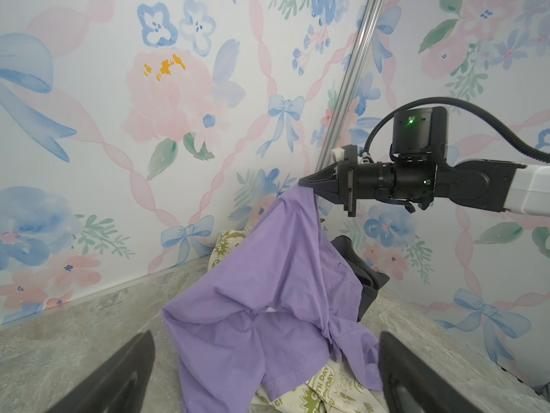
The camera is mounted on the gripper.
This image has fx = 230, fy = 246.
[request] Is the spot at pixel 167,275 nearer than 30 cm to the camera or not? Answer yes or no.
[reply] No
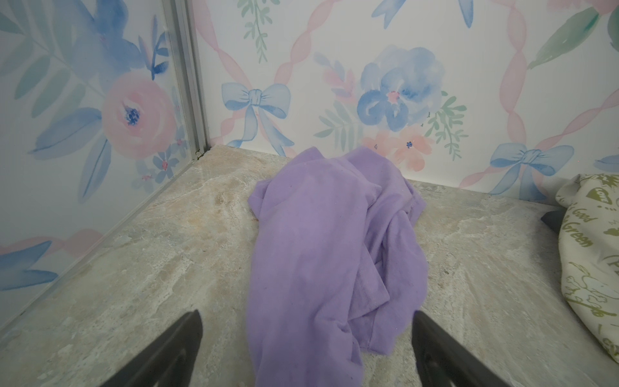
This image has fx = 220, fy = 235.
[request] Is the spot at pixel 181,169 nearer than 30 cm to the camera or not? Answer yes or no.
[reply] No
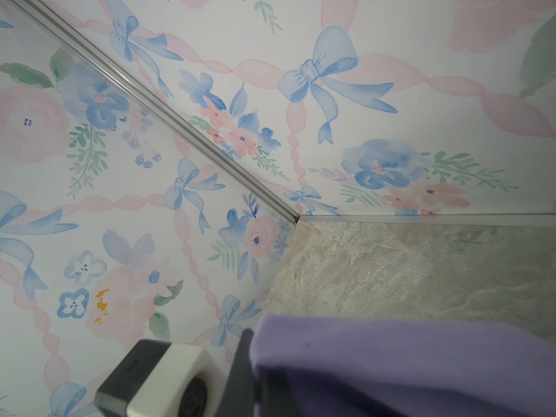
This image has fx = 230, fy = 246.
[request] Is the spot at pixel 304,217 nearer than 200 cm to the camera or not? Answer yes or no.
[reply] Yes
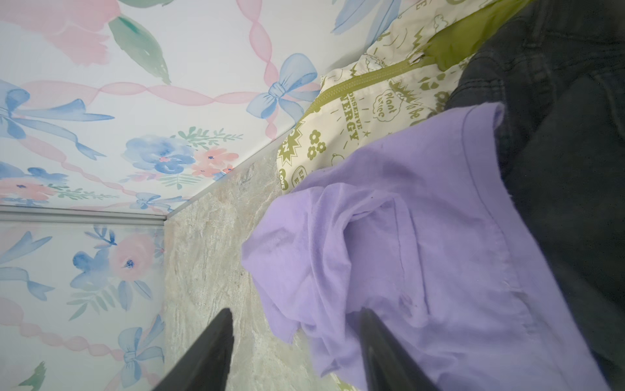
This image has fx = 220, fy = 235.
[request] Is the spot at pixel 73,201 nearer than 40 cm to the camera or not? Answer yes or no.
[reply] No
